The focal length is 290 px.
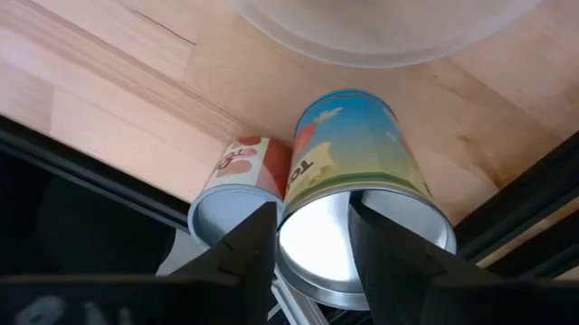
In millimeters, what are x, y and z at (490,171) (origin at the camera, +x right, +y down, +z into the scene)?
(133, 6, 190)

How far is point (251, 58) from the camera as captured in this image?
0.167 metres

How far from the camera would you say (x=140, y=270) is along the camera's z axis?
435 millimetres

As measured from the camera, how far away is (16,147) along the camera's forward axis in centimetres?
21.7

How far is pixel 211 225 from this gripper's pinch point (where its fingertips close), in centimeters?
8.0

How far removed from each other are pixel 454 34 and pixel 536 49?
4.3cm

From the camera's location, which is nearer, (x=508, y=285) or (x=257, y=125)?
(x=508, y=285)

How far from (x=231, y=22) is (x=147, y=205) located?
157 mm

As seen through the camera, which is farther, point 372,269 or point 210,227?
point 210,227

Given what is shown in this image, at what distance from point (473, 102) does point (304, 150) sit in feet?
0.365

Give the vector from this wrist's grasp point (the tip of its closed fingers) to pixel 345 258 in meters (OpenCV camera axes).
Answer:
(0.012, 0.020, 0.006)

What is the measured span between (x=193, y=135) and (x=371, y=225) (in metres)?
0.151

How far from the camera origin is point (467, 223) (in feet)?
0.679

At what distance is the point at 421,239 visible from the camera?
0.229 feet

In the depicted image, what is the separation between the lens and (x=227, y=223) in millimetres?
164

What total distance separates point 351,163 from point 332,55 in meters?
0.086

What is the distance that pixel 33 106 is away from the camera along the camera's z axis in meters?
0.201

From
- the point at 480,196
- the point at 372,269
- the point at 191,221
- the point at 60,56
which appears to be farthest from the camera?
the point at 480,196

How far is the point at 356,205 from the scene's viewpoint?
0.097m

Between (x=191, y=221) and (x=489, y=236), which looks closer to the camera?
(x=191, y=221)

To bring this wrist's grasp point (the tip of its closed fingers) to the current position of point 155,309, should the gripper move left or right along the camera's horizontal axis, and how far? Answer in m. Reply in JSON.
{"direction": "left", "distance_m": 0.026}

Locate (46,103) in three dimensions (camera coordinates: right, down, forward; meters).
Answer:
(-0.166, -0.041, 0.198)

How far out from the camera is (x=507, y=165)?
18.6 cm

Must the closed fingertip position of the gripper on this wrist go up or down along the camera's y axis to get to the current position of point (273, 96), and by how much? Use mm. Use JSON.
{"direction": "up", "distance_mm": 59}

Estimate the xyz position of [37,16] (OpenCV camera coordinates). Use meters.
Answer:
(-0.146, -0.085, 0.168)

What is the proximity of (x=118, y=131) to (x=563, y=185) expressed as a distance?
0.954 feet

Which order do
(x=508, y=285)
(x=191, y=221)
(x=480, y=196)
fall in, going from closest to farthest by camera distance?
(x=508, y=285), (x=191, y=221), (x=480, y=196)
